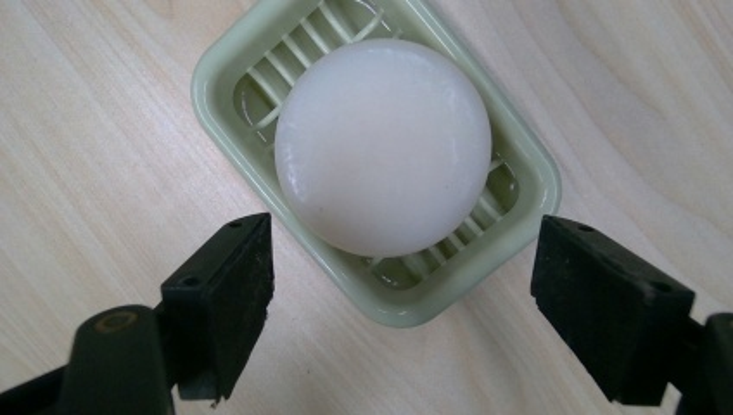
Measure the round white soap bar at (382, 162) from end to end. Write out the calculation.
True size ≈ 6.2 cm
Endpoints: (382, 40), (382, 256)
Size in pixels = 256 - 40 = 216 px
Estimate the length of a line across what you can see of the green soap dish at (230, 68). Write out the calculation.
True size ≈ 8.3 cm
Endpoints: (281, 218), (471, 57)
Size in pixels = sqrt((471 - 281)^2 + (218 - 57)^2) = 249 px
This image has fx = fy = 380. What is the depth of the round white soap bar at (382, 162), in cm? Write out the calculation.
Distance = focal length * true size / size in pixels = 380 * 6.2 / 216 = 10.9 cm
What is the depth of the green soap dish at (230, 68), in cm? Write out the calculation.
Distance = focal length * true size / size in pixels = 380 * 8.3 / 249 = 12.7 cm
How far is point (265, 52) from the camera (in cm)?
13.4
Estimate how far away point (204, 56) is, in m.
0.126
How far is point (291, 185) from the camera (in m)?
0.111
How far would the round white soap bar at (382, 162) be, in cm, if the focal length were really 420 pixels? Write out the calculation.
Distance = focal length * true size / size in pixels = 420 * 6.2 / 216 = 12.1 cm
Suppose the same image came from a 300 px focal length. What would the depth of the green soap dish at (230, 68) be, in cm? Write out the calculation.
Distance = focal length * true size / size in pixels = 300 * 8.3 / 249 = 10.0 cm
